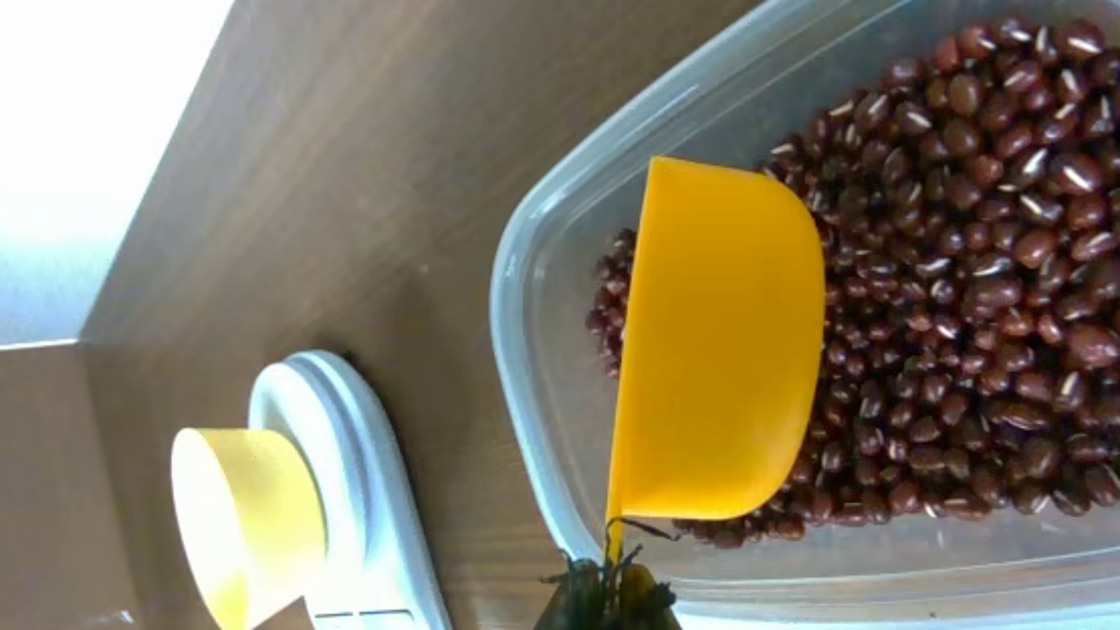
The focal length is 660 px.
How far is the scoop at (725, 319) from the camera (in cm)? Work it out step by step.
Physical span ≈ 6.2 cm
Opposite edges: (704, 517), (741, 172)
Span in pixels = sqrt((741 - 704)^2 + (517 - 172)^2) = 347 px
Depth = focal length * physical span / span in pixels = 660 * 6.2 / 347 = 11.8 cm
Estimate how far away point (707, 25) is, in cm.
21.1
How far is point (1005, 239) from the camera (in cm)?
12.5
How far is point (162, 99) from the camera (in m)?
0.530
